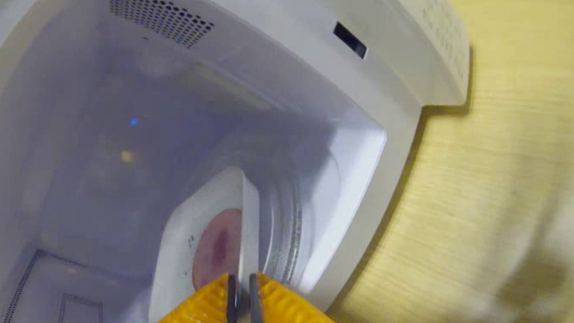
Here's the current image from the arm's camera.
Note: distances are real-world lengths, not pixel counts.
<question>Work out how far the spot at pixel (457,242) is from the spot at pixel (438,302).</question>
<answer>4 centimetres.</answer>
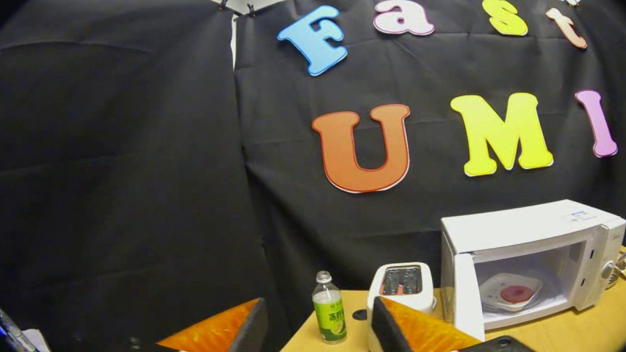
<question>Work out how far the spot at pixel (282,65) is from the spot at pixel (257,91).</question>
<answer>14 centimetres.</answer>
